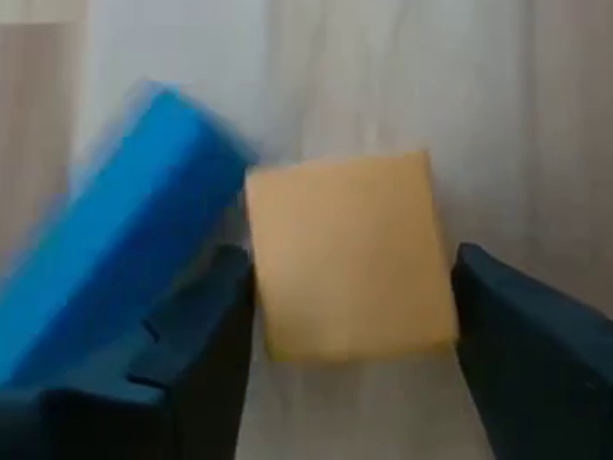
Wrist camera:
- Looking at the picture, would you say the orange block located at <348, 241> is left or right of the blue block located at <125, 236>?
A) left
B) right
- B) right
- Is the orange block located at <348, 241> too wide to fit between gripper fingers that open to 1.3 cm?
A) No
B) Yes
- B) Yes
